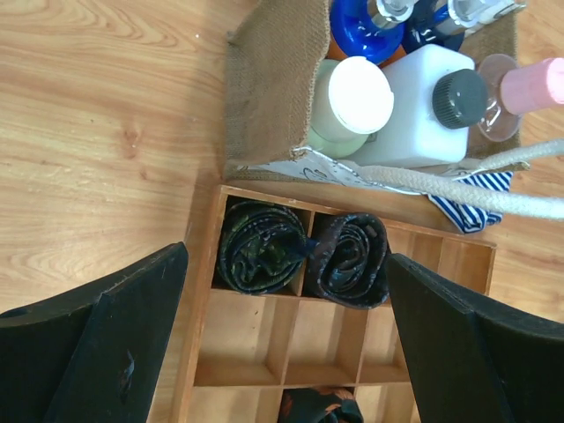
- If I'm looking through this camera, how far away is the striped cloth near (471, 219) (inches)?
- Around 17.0 in.
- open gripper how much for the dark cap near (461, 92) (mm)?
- Around 34 mm.
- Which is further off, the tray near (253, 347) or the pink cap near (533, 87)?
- The tray.
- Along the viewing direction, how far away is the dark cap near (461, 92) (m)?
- Around 0.208 m.
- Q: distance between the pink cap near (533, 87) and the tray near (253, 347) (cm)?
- Around 31.9 cm.
